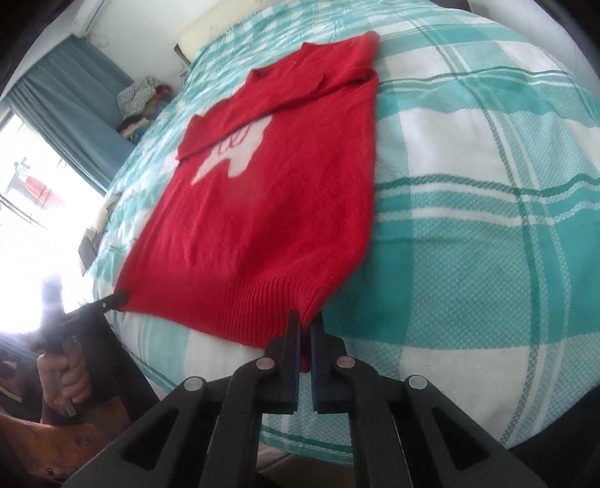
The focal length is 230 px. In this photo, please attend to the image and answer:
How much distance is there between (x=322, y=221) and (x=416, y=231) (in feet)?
0.187

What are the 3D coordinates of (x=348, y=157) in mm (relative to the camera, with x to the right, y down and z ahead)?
(33, -72, 152)

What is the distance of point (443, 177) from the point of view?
0.373 feet

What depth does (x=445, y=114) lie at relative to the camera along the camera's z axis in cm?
12.7

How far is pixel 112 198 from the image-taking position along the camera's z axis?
2.326 ft

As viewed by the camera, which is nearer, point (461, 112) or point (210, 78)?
point (461, 112)

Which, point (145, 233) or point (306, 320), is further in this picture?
point (145, 233)

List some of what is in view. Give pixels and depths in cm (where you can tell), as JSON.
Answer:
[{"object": "blue curtain", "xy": [71, 97]}, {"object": "bed", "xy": [469, 225], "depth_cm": 10.1}]

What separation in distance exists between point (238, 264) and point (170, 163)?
0.436 m

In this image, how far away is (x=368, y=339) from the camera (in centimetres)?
11.1

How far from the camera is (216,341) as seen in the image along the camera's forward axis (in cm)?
16.2

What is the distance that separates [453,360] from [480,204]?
86mm

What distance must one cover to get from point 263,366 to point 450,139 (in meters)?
0.170

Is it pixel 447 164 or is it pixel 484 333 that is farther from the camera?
pixel 447 164

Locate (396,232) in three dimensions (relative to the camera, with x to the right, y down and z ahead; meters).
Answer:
(0.052, -0.014, 0.119)

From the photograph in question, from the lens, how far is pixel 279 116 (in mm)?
234

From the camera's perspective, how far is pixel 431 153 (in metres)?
0.122

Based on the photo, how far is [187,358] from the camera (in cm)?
16.9
